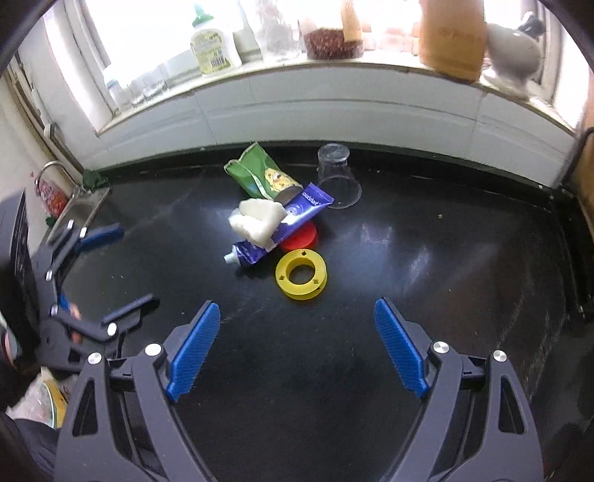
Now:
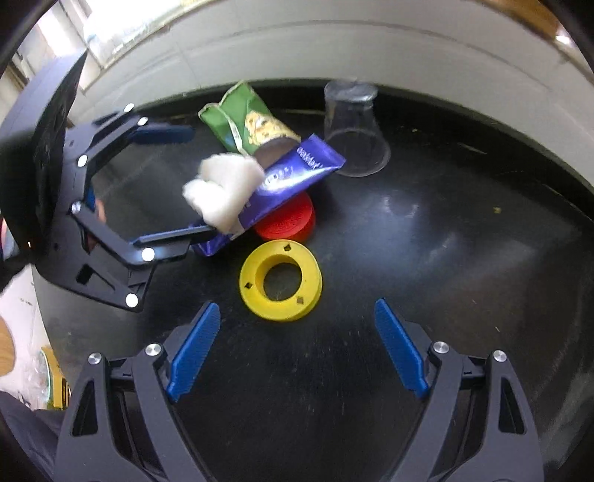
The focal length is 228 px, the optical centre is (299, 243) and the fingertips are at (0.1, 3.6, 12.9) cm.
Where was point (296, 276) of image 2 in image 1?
[310, 272]
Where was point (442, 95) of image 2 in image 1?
[395, 144]
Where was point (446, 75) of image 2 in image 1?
[397, 130]
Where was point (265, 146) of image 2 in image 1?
[282, 192]
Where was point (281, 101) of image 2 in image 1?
[283, 157]
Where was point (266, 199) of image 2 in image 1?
[288, 225]
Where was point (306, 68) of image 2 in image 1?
[301, 133]
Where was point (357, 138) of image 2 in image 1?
[339, 181]
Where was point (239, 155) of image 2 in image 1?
[266, 199]
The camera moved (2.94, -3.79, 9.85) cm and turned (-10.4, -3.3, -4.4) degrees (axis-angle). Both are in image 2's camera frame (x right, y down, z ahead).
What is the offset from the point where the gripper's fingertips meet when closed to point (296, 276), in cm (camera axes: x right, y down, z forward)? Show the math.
Match in image 1: (310, 272)
Lens distortion: small
With the camera's turn undone = (310, 272) rotated by (10.4, 3.3, 4.4) degrees = (322, 232)
Parallax in y = 232 - 276 = -44 px
Pixels from centre = 232 - 243 = -11 px
Depth = (focal length · move down - pixels from centre · move ahead) / parallax = (228 · (-3.79) - (-11) · 9.85) / (-44) = (-864.12 - (-108.35)) / (-44) = -755.77 / (-44) = 17.2 cm
Right of the camera = (x - centre x) · depth / focal length = (296 - 299) · 17.2 / 228 = -0.2 cm
Down from the camera = (y - centre y) · depth / focal length = (276 - 243) · 17.2 / 228 = 2.5 cm
Offset = (right, down, depth) - fingertips = (-0.2, 2.5, 17.2) - (0.1, 3.6, 12.9) = (-0.3, -1.1, 4.3) cm
Would closing now pinch that exact spot? no
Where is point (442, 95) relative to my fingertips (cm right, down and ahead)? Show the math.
Match in image 1: (395, 144)
Lens distortion: too large to triangulate
Depth ≈ 16.1 cm
Right of the camera ≈ 14.7 cm
Down from the camera ≈ -15.2 cm
Offset = (right, down, depth) - fingertips = (14.7, -15.2, 16.1) - (0.1, 3.6, 12.9) = (14.6, -18.8, 3.2) cm
Would closing now pinch that exact spot? no
